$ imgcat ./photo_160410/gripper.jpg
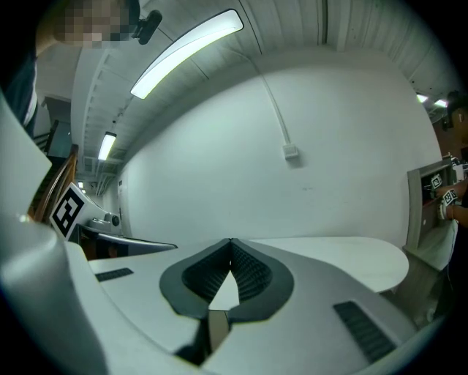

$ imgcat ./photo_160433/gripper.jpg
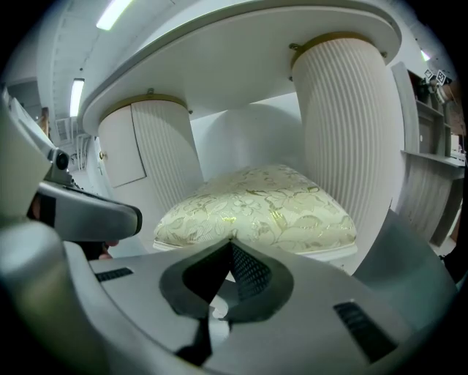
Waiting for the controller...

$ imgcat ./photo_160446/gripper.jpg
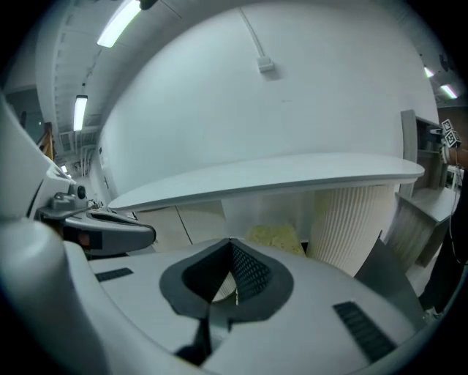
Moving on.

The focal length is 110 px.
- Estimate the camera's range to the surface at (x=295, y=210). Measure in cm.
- The depth is 69.7 cm.
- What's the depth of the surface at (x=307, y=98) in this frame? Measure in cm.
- Roughly 50.2 cm.
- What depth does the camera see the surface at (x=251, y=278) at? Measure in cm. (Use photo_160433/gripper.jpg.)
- I'd estimate 7.0 cm.
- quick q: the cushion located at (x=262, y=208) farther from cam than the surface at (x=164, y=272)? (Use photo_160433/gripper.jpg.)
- yes
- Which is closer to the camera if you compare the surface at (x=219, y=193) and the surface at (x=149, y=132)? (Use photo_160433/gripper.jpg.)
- The closer one is the surface at (x=219, y=193).
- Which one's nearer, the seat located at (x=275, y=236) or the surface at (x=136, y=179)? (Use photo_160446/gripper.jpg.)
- Looks like the seat located at (x=275, y=236).
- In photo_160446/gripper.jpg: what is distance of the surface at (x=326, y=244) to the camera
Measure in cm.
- 31.8 cm.
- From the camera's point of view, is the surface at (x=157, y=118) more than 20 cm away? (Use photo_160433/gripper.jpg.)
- yes
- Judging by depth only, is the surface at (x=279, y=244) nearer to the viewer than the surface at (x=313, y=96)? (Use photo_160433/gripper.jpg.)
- yes
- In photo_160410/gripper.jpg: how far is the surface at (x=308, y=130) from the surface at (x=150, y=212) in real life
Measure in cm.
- About 210.8 cm, straight-line.
